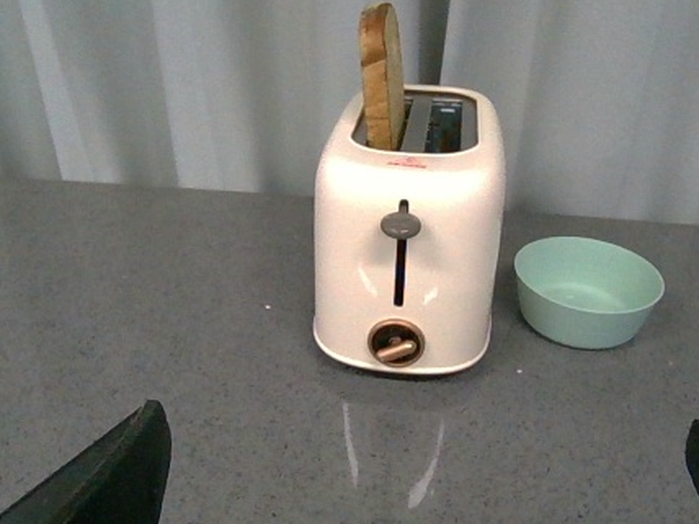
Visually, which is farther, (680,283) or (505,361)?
(680,283)

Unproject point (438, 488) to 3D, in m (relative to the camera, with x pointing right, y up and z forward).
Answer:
(0.054, -0.138, 0.389)

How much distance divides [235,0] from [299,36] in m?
0.07

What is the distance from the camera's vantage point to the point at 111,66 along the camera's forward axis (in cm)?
74.3

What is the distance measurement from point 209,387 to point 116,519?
1.312ft

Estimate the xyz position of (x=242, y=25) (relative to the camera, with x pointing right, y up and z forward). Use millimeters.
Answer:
(-111, 246, 691)

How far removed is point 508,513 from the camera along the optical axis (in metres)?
0.37

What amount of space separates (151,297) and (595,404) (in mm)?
379

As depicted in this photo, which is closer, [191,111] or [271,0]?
[271,0]

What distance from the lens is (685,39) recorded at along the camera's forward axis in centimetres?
62.9

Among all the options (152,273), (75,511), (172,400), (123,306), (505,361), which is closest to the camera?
(75,511)

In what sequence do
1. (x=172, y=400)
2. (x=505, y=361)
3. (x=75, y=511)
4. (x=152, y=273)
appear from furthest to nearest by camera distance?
(x=152, y=273), (x=505, y=361), (x=172, y=400), (x=75, y=511)

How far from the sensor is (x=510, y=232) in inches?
27.91

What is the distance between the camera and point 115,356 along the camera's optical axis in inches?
19.91

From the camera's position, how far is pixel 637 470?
400 millimetres

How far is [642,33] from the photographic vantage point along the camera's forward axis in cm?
62.9

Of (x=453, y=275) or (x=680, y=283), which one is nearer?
(x=453, y=275)

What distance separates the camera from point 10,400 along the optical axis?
1.510ft

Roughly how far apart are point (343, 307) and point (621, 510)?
0.21 m

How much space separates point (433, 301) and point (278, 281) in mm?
215

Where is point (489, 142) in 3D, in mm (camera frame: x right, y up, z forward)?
(96, 81, 449)

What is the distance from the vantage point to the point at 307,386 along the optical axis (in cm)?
47.3

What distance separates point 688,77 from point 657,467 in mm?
423
